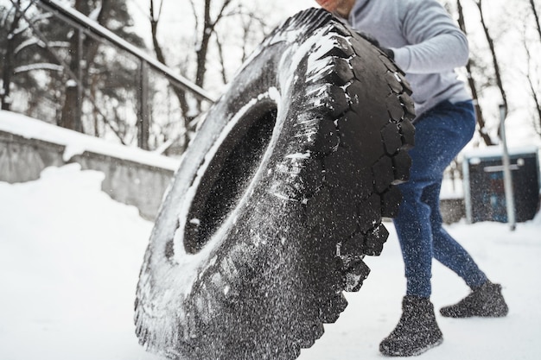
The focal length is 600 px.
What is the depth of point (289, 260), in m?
2.163
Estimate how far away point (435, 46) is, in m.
2.633
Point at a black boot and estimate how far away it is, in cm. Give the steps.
Pixel: (480, 303)
Edge pixels: (441, 312), (503, 298)
Apparent size = sqrt((503 - 441)^2 + (312 - 298)^2) = 64 px
Actual size ≈ 31.6 cm
Distance = focal length * actual size / apparent size = 600 * 31.6 / 64 = 296.2 cm
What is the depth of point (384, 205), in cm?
225.6
